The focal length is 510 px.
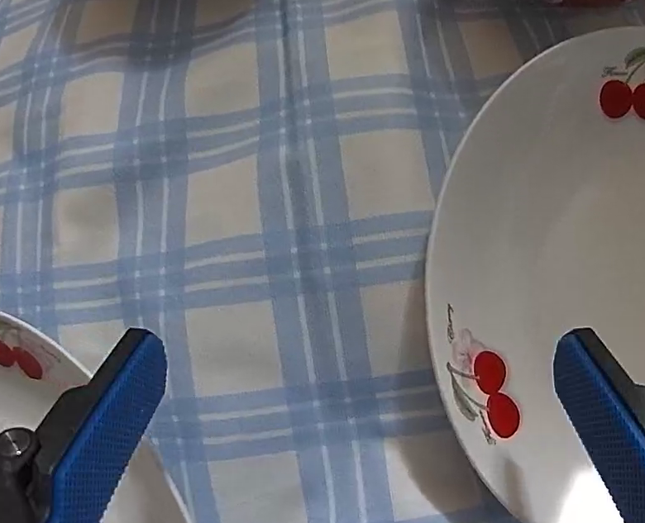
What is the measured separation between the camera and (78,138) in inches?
7.22

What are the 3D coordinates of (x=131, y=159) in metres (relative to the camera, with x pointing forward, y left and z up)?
(0.180, 0.073, 0.036)

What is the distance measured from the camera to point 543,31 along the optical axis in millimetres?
180

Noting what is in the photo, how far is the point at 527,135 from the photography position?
0.516 ft

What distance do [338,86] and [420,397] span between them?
110 mm

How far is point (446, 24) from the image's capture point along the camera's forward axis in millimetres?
183

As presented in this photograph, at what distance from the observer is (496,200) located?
0.158 meters

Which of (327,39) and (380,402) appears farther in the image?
(327,39)

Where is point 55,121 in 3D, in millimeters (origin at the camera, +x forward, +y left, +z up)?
(187, 113, 55)

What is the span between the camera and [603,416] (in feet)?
0.277

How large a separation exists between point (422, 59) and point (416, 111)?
0.024 meters

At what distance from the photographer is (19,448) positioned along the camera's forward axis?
0.236 feet

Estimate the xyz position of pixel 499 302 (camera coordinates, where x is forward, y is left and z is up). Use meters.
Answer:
(0.158, -0.057, -0.014)

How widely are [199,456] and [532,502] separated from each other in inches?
4.14

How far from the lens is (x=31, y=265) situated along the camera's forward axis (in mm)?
178

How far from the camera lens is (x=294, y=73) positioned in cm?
18.0

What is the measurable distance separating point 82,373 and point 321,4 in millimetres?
162

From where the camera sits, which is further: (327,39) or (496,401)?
(327,39)

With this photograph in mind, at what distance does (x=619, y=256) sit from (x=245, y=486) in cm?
14.9

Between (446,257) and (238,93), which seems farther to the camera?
(238,93)

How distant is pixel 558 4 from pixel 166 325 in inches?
7.41
